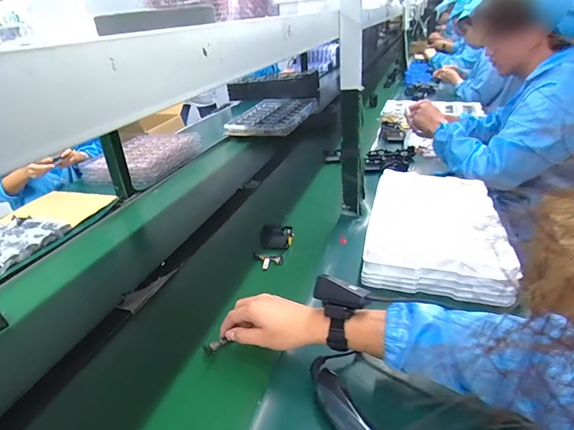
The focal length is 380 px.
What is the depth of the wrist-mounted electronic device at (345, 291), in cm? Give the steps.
Opposite edges: (315, 283), (368, 304)
True size ≈ 7.5 cm
Size in the image = sqrt((368 - 315)^2 + (304 - 283)^2) = 57 px
Distance from the camera = focal length * true size / size in the image = 380 * 7.5 / 57 = 50.0 cm
